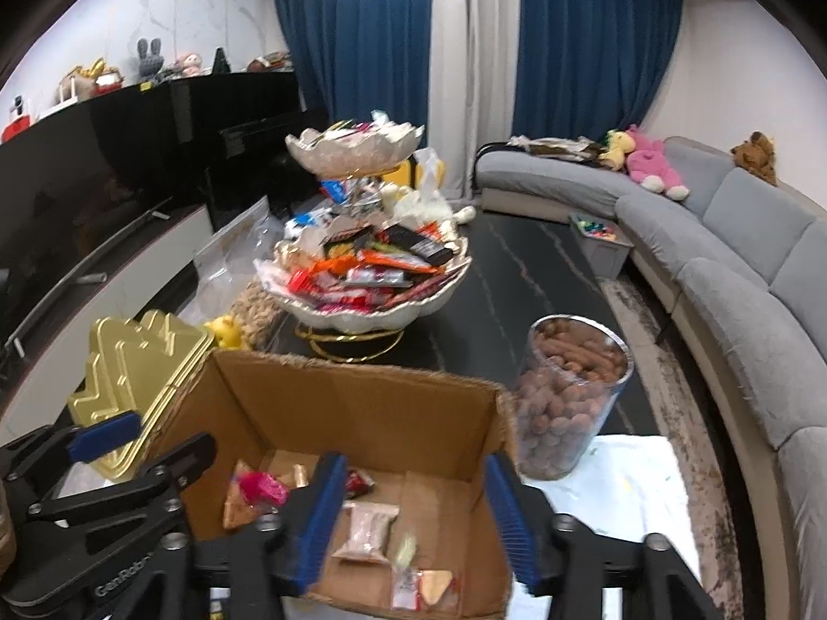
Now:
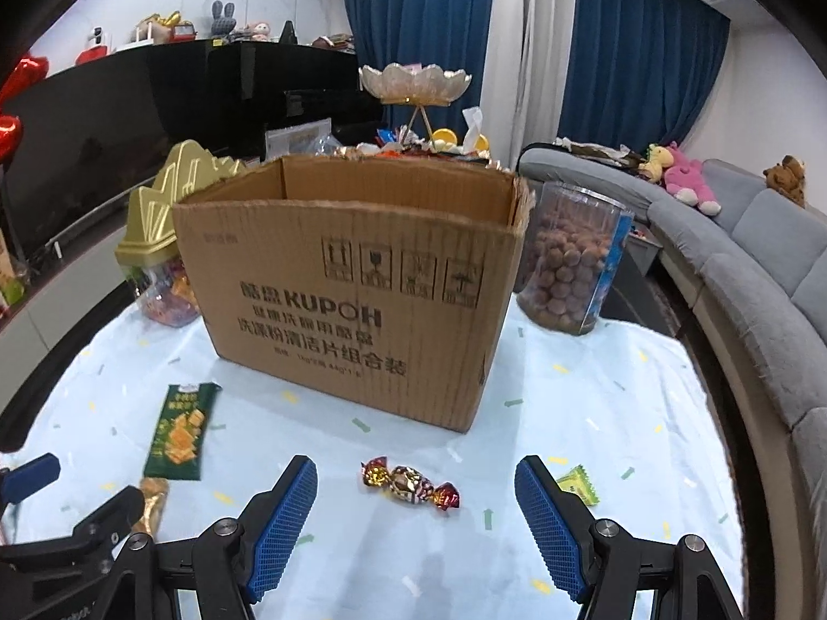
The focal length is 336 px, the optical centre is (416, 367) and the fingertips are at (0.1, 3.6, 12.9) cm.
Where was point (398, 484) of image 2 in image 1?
out of view
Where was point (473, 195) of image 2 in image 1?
[448, 407]
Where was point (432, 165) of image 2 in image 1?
[394, 377]
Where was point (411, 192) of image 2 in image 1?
[374, 398]
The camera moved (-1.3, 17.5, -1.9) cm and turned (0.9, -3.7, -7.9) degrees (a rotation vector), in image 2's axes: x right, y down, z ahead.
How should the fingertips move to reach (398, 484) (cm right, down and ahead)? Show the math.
Same point in image 1: out of view, so can't triangulate
Depth ≈ 19.0 cm
Right of the camera ≈ -1.1 cm
Down from the camera ≈ 6.9 cm
From the fingertips = (right, down, depth) - fingertips = (-1.1, 6.9, 19.0) - (0.1, 3.6, 12.9) = (-1.2, 3.3, 6.1) cm
Between the fingers? no
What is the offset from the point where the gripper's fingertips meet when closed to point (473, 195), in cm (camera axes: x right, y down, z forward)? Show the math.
Same point in image 1: (448, 407)
Lens distortion: too large to triangulate
Depth ≈ 24.7 cm
Right of the camera ≈ 4.7 cm
Down from the camera ≈ -14.1 cm
From the fingertips = (right, down, depth) - fingertips = (4.7, -14.1, 24.7) - (0.1, 3.6, 12.9) = (4.6, -17.7, 11.8) cm
Between the fingers? no
